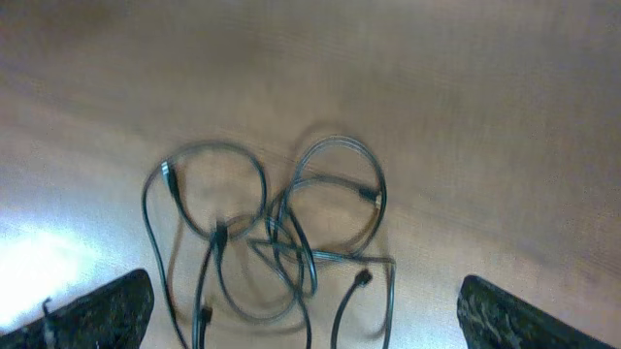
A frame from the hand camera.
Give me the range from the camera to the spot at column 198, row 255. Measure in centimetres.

It's 39.1 cm away.

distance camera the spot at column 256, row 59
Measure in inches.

That's 16.6 in.

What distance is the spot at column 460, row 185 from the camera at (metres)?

Maybe 0.368 m.

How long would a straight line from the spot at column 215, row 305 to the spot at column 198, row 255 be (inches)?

It's about 2.5 in.

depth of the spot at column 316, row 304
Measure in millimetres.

367 mm.

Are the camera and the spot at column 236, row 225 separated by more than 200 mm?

Yes

